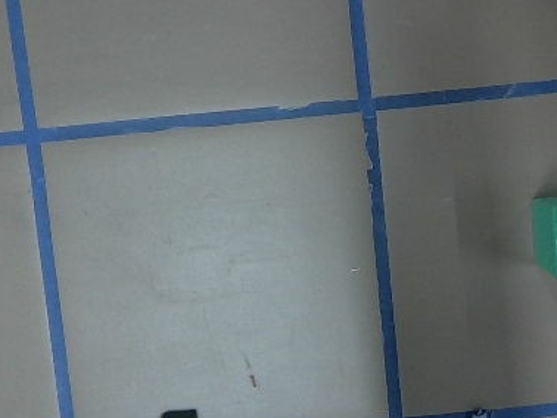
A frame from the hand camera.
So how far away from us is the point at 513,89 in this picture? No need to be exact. 47 cm.
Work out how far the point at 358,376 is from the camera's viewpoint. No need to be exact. 51 cm.
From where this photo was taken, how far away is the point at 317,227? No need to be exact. 49 cm.
